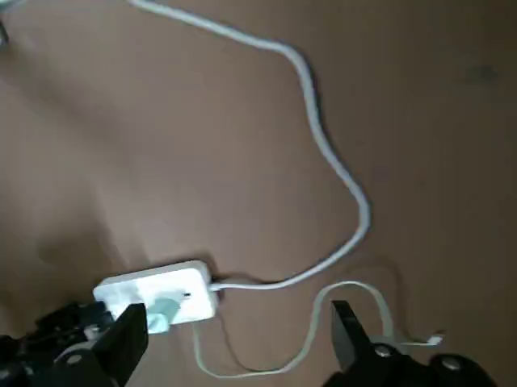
The white power strip at pixel (183, 281) lies roughly 33 centimeters from the fingertips.
